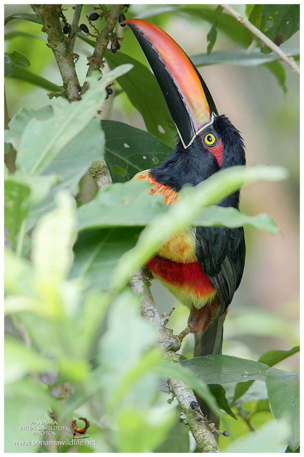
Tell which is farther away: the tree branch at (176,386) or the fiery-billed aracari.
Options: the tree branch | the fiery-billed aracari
the fiery-billed aracari
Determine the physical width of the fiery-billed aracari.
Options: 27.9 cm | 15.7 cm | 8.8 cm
8.8 cm
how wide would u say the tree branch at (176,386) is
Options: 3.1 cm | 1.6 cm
1.6 cm
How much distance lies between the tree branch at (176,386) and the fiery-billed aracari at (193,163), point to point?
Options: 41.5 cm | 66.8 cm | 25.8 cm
25.8 cm
